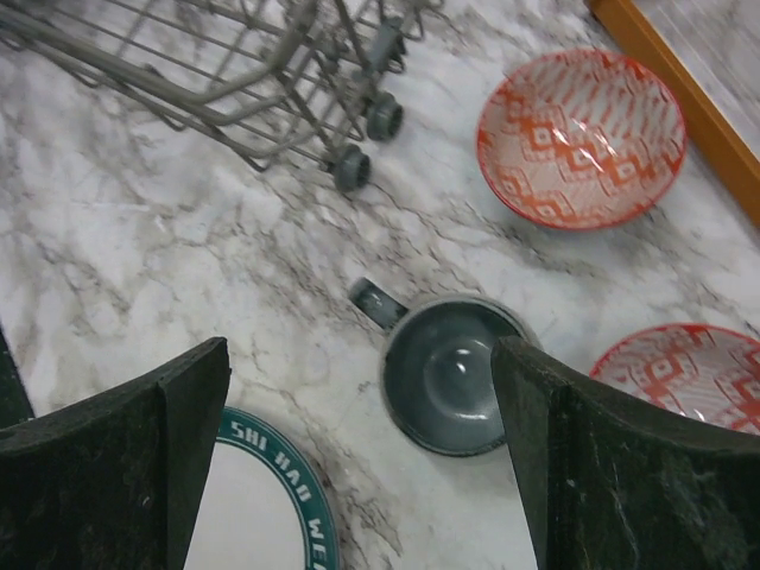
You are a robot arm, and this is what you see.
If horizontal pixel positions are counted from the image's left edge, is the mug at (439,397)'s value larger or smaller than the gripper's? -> larger
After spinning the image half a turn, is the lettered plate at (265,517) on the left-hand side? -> no
